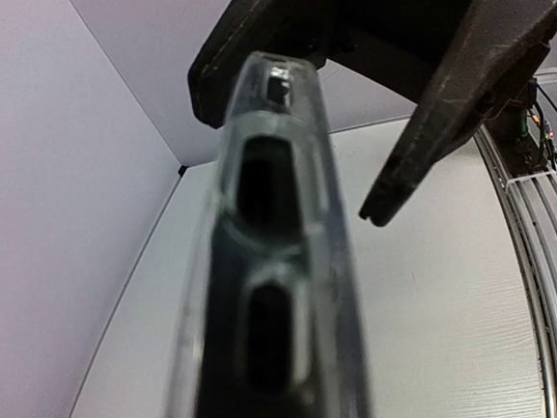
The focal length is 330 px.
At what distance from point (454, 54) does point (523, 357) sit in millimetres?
380

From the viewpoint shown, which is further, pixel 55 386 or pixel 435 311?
pixel 55 386

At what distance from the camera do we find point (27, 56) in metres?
0.474

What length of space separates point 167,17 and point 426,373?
0.783 metres

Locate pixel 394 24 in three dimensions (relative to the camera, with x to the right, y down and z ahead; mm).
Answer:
(43, -66, 101)

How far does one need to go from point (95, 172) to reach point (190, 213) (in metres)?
0.235

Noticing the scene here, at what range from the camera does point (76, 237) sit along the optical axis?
56.8cm

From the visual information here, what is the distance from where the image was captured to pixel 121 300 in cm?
60.9

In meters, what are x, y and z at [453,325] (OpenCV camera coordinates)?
(0.212, 0.140, 0.342)

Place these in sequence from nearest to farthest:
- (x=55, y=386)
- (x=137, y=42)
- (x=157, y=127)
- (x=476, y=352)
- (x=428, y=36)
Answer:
1. (x=428, y=36)
2. (x=476, y=352)
3. (x=55, y=386)
4. (x=137, y=42)
5. (x=157, y=127)

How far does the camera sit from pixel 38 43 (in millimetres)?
495

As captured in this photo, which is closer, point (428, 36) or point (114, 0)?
point (428, 36)

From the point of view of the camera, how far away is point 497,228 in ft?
1.307

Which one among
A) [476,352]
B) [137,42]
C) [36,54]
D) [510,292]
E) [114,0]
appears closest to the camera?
[476,352]

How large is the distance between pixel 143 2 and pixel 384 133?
0.597 metres

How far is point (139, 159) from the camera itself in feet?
2.500

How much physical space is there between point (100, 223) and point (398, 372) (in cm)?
61.7

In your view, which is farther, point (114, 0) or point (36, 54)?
point (114, 0)

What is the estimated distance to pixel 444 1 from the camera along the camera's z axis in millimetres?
85

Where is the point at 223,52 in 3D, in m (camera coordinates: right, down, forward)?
(-0.016, -0.045, 0.087)

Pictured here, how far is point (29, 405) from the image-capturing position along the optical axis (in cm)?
38.8

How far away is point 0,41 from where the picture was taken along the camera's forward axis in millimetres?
412

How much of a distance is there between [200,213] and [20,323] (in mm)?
436
